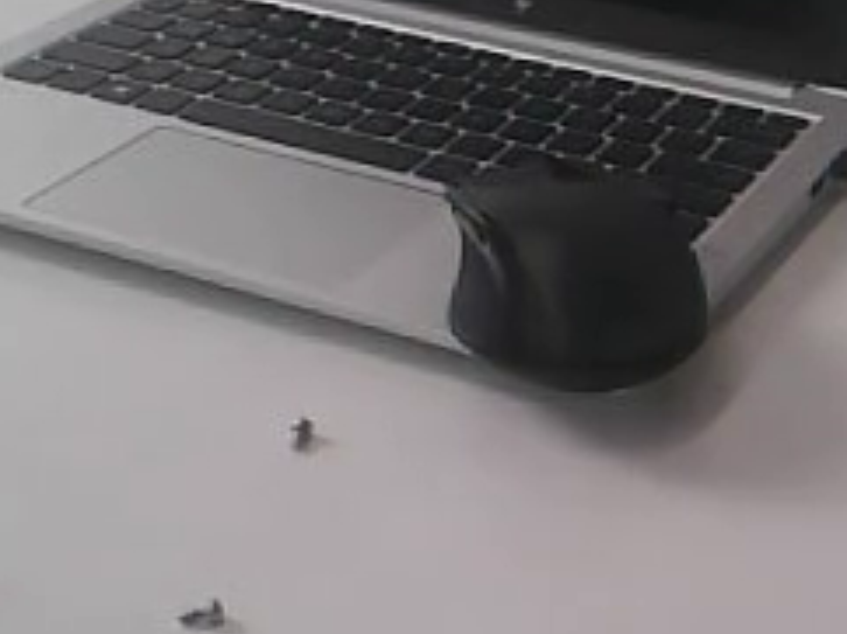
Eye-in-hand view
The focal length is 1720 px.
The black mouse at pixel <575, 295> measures 6.4 centimeters across.
